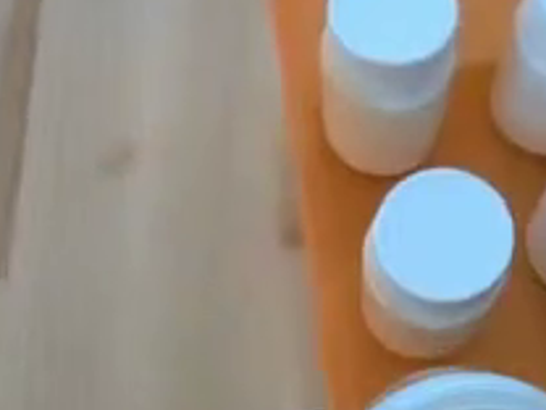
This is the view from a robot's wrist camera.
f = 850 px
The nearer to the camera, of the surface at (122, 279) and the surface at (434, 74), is the surface at (434, 74).
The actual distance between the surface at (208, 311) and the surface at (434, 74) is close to 11.3 cm.
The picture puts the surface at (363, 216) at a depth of 29.9 cm.
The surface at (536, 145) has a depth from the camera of 29.4 cm.
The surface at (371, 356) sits 28.2 cm from the camera.
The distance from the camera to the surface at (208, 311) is 29.6 cm.
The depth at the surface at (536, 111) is 27.5 cm.
